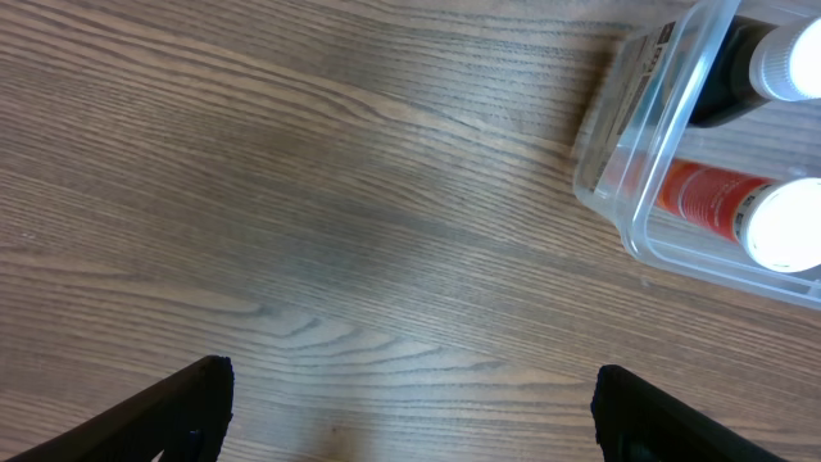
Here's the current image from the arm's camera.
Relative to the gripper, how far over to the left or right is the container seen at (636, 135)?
right: 0.108 metres
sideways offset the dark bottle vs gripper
right: 0.141 metres
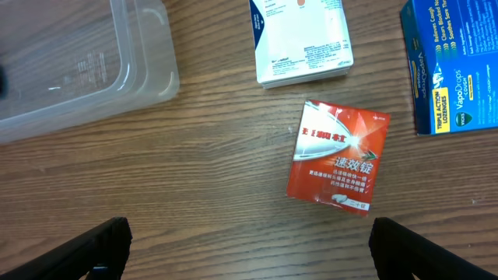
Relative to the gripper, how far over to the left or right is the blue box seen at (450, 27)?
right: 0.153 metres
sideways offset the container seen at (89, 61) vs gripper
left: 0.194 metres
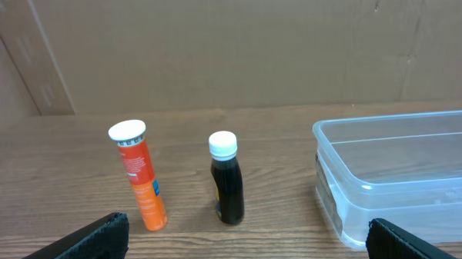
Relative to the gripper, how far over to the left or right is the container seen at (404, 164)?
right: 0.234 metres
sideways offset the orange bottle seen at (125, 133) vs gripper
left: 0.115 metres
